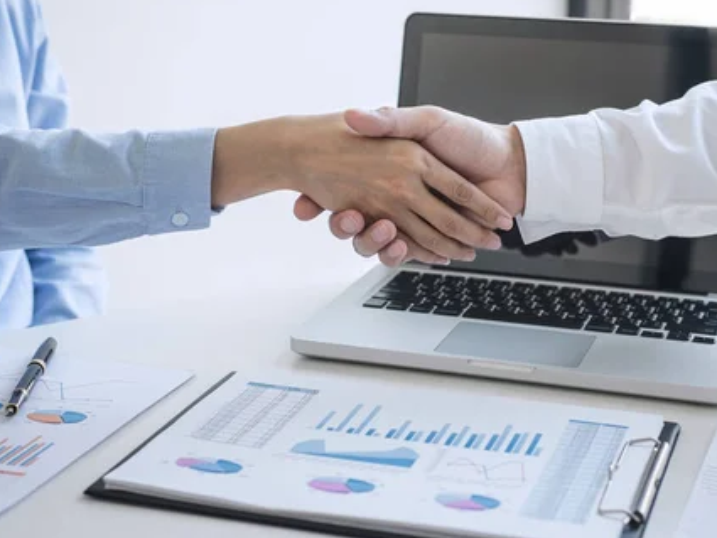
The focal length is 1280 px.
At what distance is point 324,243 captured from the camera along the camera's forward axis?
2.67 metres

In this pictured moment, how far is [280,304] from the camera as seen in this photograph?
1.37 metres

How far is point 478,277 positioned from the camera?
1.39 metres

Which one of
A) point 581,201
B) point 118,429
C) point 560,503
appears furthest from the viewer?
point 581,201

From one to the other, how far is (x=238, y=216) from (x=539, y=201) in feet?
4.18

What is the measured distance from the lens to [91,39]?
2103 mm

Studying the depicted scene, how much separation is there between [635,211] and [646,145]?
64mm

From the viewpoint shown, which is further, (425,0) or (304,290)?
(425,0)

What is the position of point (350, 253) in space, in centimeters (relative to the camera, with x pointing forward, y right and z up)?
(274, -2, 3)

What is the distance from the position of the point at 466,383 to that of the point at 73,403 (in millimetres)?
337

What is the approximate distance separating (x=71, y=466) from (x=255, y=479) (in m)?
0.15

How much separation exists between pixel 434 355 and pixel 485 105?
14.8 inches

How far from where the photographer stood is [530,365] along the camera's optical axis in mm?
1120

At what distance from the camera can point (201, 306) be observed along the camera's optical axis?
1367 mm

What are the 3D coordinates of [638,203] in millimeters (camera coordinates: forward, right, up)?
(1222, 268, 63)

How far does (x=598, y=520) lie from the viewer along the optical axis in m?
0.84

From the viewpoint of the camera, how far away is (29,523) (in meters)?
0.88

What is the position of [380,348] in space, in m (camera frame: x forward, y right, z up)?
(1.16, 0.02, -0.07)

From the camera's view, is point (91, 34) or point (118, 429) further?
point (91, 34)

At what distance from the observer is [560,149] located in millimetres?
1240

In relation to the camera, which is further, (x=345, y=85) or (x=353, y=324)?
(x=345, y=85)

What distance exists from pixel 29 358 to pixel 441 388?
379 millimetres

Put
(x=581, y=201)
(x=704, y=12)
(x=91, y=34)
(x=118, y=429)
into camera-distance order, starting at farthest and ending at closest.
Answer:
(x=704, y=12) > (x=91, y=34) > (x=581, y=201) > (x=118, y=429)
